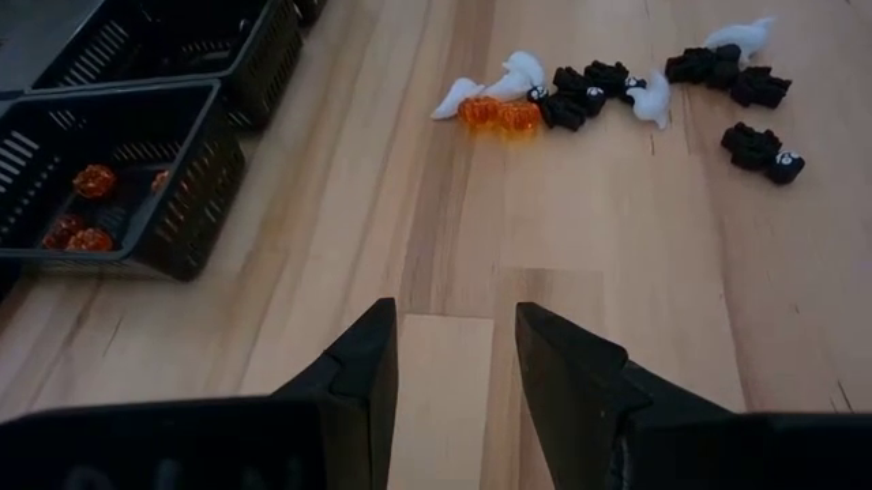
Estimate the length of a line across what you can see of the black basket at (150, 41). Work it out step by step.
Real size ≈ 15.6 cm
Edge pixels: (51, 64), (294, 64)
Size in pixels = 294 - 51 = 243 px
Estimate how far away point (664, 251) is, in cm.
18.7
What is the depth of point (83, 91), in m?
0.251
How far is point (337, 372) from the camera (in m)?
0.068
